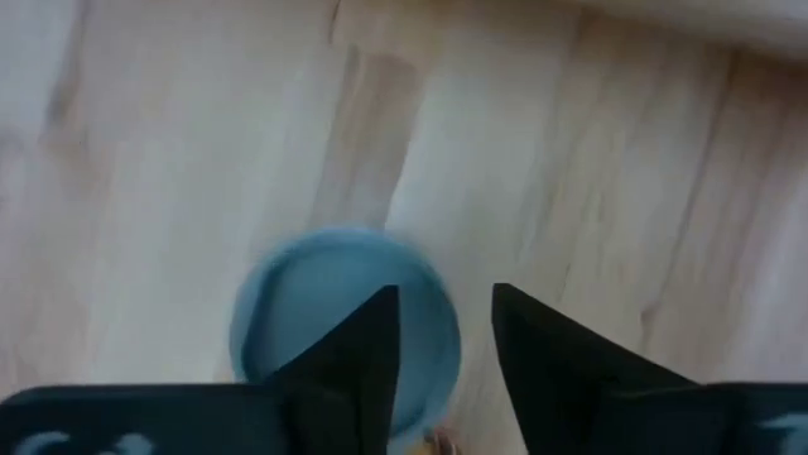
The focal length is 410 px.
**Question:** Quick one: gripper-relative move to the blue-topped can seen at (303, 315), all three components? Tell me briefly.
**Answer:** Travel 4.3 centimetres to the left, 1.4 centimetres down and 1.6 centimetres forward.

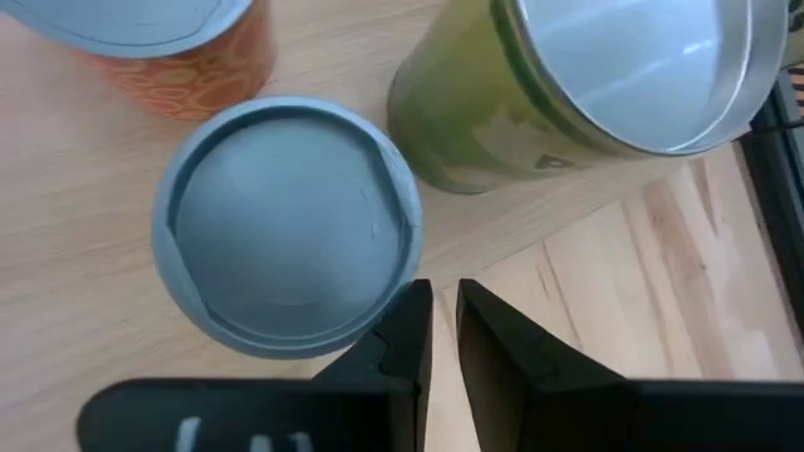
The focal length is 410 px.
**Question:** Quick one: gripper-relative move to the green can seen at (591, 75), all three components? Tell me briefly.
**Answer:** Travel 2.3 centimetres to the right, 5.6 centimetres up and 1.6 centimetres back.

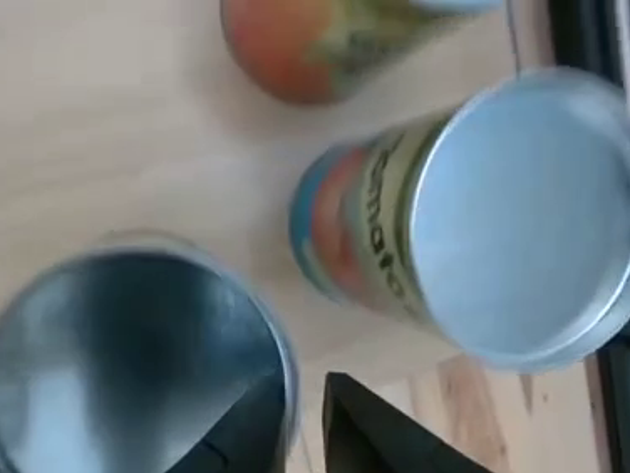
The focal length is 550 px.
**Question:** Quick one: gripper-relative move to the tomato can seen at (500, 208), all three components? Tell me briefly.
**Answer:** Travel 4.4 centimetres to the right, 3.3 centimetres up and 2.4 centimetres forward.

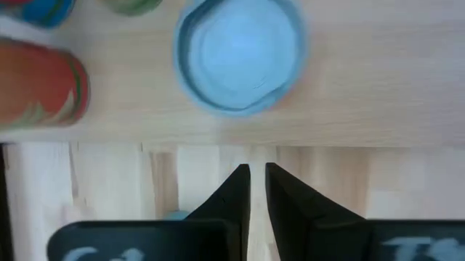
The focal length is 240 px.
**Question:** Quick one: gripper-relative move to the red can seen at (40, 83), all three components? Tell me briefly.
**Answer:** Travel 14.1 centimetres to the left, 3.3 centimetres up and 6.1 centimetres forward.

